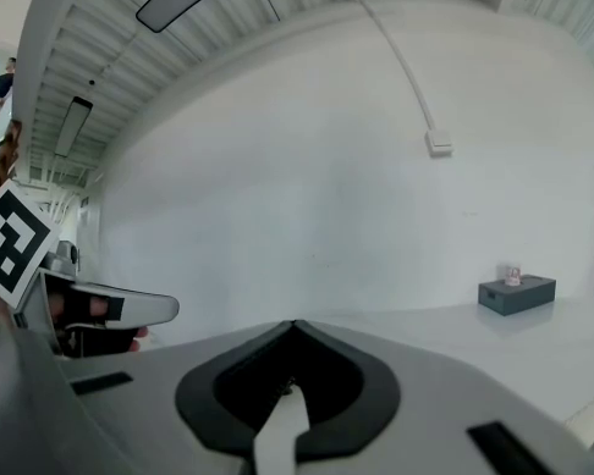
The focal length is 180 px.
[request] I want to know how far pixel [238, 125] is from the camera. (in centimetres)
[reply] 82.6 centimetres.
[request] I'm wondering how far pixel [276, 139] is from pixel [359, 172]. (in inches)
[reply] 15.5 inches.
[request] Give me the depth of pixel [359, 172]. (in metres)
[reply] 0.641 metres.
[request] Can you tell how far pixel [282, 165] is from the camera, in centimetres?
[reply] 74.1 centimetres.
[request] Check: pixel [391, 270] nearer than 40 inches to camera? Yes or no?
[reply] Yes.
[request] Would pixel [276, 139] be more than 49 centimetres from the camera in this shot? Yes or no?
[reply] Yes.
